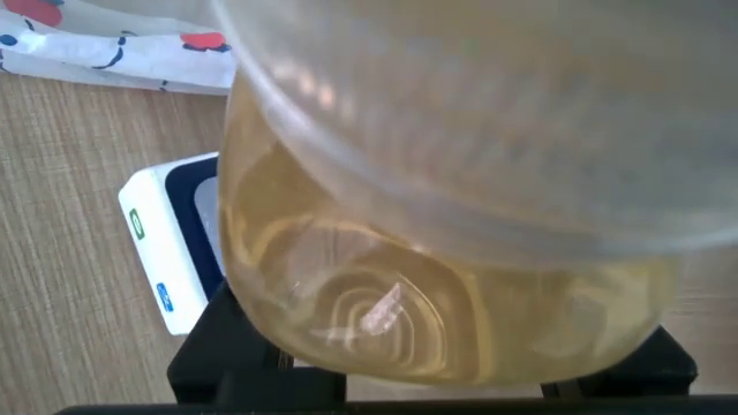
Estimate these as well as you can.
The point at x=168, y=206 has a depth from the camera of 7.9 inches.
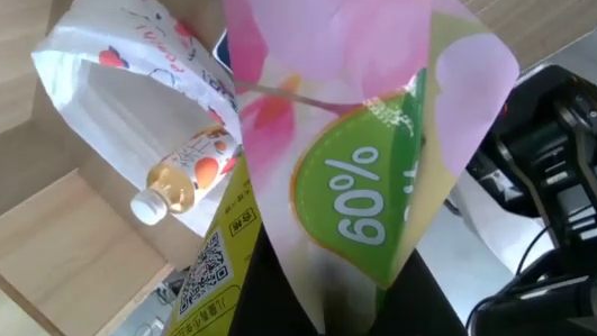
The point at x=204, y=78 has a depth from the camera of 16.3 inches.
